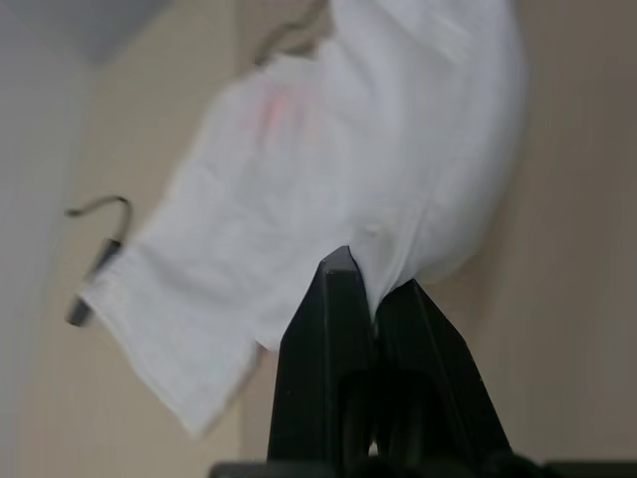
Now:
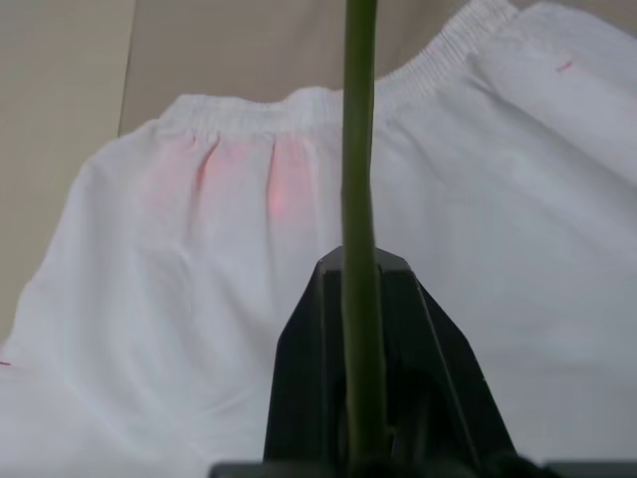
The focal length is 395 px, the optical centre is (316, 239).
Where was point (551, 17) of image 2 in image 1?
out of view
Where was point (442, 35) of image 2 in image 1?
out of view
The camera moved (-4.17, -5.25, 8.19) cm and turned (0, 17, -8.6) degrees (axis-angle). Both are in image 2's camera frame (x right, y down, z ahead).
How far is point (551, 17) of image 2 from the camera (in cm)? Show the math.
In image 1: out of view, so can't triangulate
Depth by eye: about 19.8 cm
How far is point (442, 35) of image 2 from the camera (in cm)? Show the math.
In image 1: out of view, so can't triangulate
Depth by eye: about 23.2 cm
